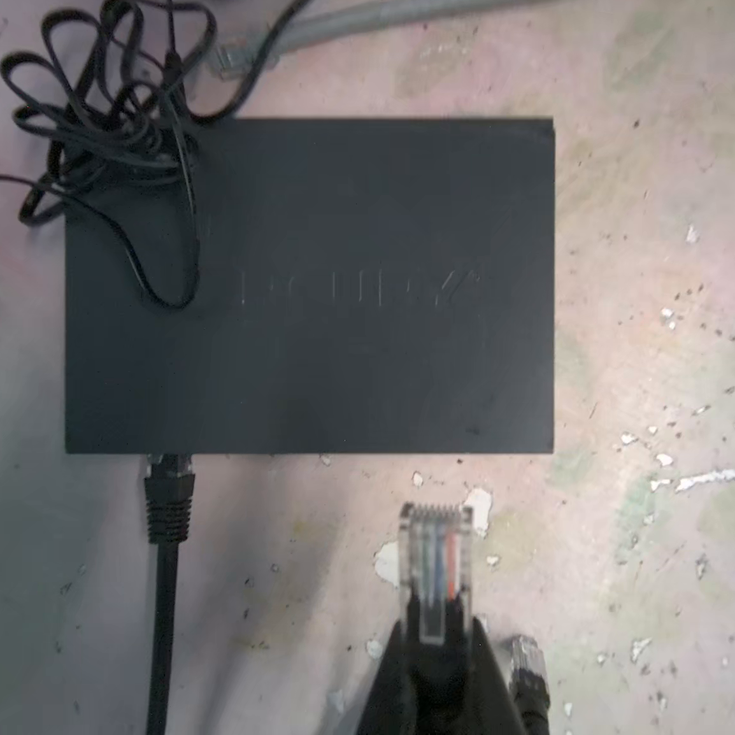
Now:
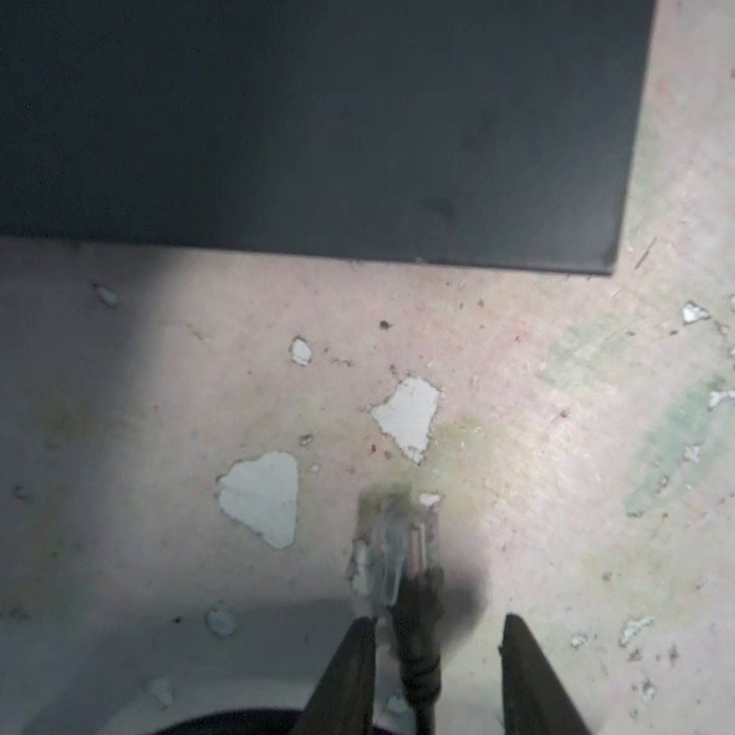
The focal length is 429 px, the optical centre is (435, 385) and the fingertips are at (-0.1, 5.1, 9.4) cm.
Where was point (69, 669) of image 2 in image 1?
[286, 684]
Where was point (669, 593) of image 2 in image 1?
[658, 619]
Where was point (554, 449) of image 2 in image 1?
[562, 524]
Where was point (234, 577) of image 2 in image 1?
[382, 616]
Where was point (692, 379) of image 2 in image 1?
[636, 475]
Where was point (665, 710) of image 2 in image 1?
[679, 718]
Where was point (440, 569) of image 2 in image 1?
[504, 608]
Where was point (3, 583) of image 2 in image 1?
[258, 625]
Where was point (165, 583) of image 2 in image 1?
[343, 622]
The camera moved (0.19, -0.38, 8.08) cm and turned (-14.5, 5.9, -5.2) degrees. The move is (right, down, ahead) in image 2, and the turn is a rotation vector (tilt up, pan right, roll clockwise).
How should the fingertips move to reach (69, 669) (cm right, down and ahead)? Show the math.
In image 1: (286, 684)
Lens distortion: small
Without the rotation = (286, 684) rotated by (14.5, -5.9, 5.2) degrees = (237, 538)
Shift in x = 237 − 69 = 168 px
Pixels from centre = 237 − 435 = -198 px
Depth = (focal length × move right − pixels from centre × move ahead) / shift = (429 × 0.19 − (-198) × 8.08) / 168 = (81.51 − (-1599.84)) / 168 = 1681.35 / 168 = 10.0 cm
Right of the camera ≈ -8.6 cm
Down from the camera ≈ 6.1 cm
Offset = (right, down, depth) − fingertips = (-8.6, 6.1, 10.0) − (-0.1, 5.1, 9.4) = (-8.5, 1.0, 0.6) cm
Between the fingers? no
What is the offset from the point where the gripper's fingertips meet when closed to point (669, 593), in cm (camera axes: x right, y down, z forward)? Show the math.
In image 1: (658, 619)
Lens distortion: small
Without the rotation = (658, 619) rotated by (14.5, -5.9, 5.2) degrees = (572, 501)
Shift in x = 572 − 669 = -97 px
Pixels from centre = 572 − 435 = 137 px
Depth = (focal length × move right − pixels from centre × move ahead) / shift = (429 × 0.19 − 137 × 8.08) / (-97) = (81.51 − 1106.96) / (-97) = -1025.45 / (-97) = 10.6 cm
Right of the camera ≈ 5.8 cm
Down from the camera ≈ 4.8 cm
Offset = (right, down, depth) − fingertips = (5.8, 4.8, 10.6) − (-0.1, 5.1, 9.4) = (5.9, -0.3, 1.2) cm
Between the fingers? no
